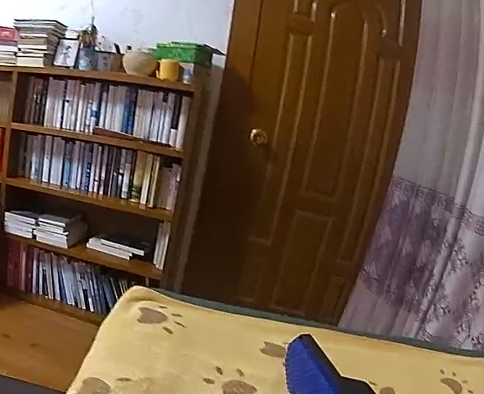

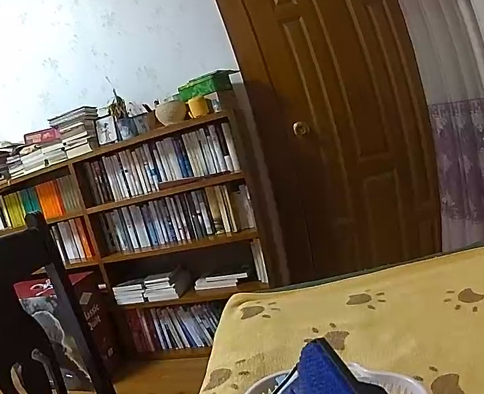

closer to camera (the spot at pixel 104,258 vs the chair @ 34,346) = chair @ 34,346
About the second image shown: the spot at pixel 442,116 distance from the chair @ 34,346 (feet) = 5.1
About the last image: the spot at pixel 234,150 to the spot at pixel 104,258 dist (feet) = 2.7
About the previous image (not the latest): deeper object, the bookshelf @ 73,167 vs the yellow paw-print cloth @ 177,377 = bookshelf
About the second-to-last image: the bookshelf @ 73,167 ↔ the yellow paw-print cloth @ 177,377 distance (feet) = 4.8
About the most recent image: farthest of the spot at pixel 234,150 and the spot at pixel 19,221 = spot at pixel 19,221
